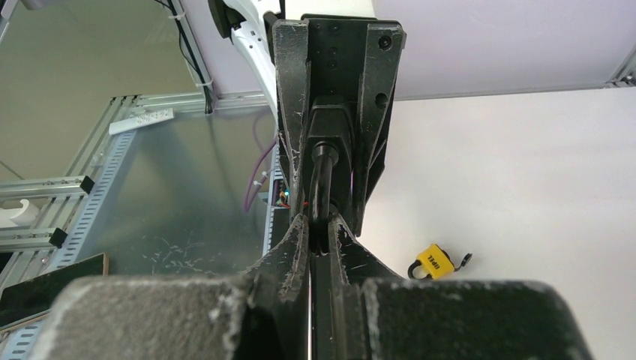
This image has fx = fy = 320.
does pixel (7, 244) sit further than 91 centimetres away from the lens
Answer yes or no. No.
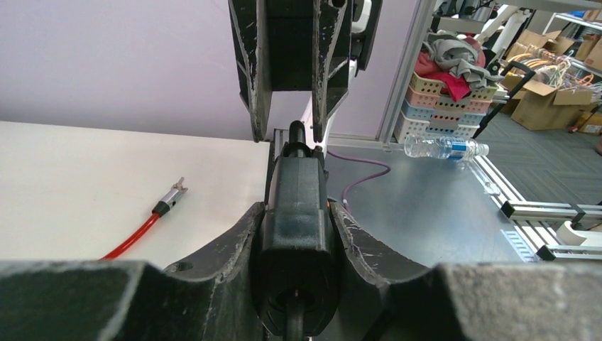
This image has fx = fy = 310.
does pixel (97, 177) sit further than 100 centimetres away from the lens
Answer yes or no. No.
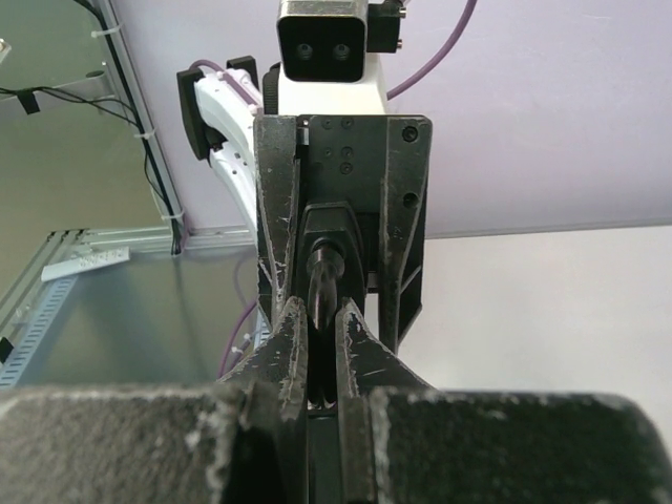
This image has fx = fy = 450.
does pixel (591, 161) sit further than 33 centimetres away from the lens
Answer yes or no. Yes.
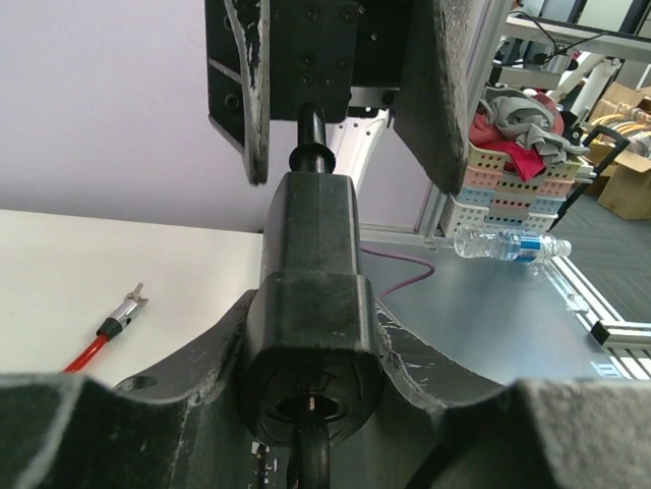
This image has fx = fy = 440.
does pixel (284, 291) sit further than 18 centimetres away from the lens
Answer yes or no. No.
